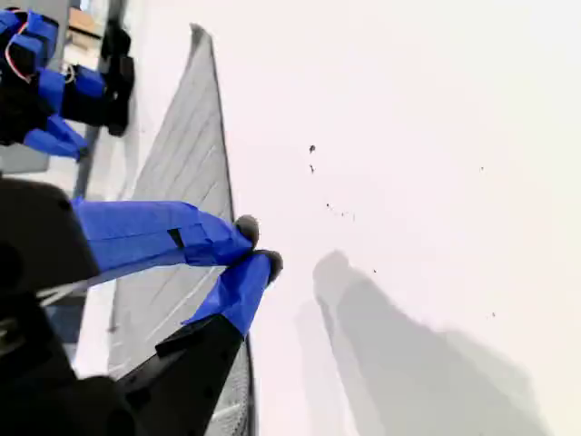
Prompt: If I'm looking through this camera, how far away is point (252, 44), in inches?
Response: I'd say 8.8 inches.

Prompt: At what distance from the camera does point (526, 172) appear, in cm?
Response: That's 9.9 centimetres.

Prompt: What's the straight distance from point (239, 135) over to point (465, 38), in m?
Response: Estimated: 0.130 metres.

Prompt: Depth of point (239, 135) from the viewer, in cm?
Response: Point (239, 135) sits about 22.2 centimetres away.

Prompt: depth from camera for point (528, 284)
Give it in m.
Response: The depth is 0.095 metres.

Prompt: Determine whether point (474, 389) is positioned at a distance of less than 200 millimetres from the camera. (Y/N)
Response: Y

